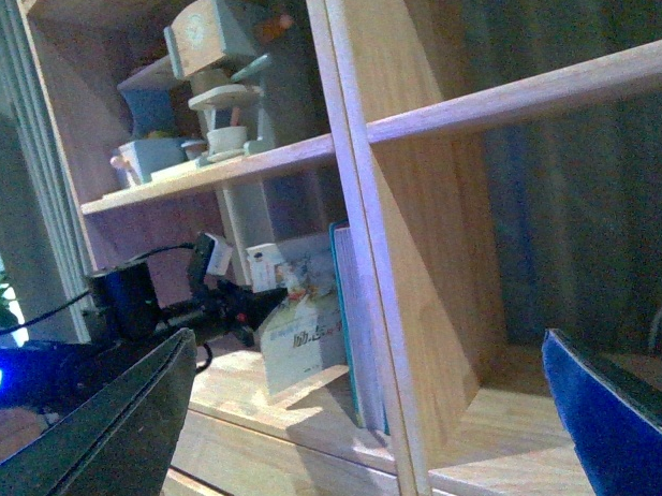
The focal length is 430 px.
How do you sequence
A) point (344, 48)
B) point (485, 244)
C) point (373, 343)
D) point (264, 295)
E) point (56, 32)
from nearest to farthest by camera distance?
point (344, 48)
point (373, 343)
point (264, 295)
point (485, 244)
point (56, 32)

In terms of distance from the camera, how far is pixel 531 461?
40.3 cm

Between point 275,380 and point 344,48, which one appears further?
point 275,380

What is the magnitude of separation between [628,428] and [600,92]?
29.6 centimetres

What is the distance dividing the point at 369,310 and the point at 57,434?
1.156ft

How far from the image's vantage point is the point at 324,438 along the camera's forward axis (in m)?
0.507

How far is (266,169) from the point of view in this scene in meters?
0.458

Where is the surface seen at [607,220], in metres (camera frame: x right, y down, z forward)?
(0.425, -0.042, 0.650)

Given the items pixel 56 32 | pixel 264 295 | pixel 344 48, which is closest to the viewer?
pixel 344 48

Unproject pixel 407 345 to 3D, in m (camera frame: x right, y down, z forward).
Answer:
(0.072, 0.092, 0.405)

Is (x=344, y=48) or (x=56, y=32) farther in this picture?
(x=56, y=32)

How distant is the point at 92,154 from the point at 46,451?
2.690 ft

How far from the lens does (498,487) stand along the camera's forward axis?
379mm

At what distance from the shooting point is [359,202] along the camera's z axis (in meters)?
0.388

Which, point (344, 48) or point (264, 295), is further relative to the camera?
point (264, 295)

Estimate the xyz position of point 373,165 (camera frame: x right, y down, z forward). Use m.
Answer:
(0.038, -0.072, 0.376)

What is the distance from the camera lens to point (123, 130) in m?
0.807

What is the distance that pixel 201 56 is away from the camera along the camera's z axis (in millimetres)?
563

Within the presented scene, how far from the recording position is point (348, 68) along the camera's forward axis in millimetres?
364

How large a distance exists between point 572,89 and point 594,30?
0.457 metres

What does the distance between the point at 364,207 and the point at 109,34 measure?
710 mm

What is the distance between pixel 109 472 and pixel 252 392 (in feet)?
2.075

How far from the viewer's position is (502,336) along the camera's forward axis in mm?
620
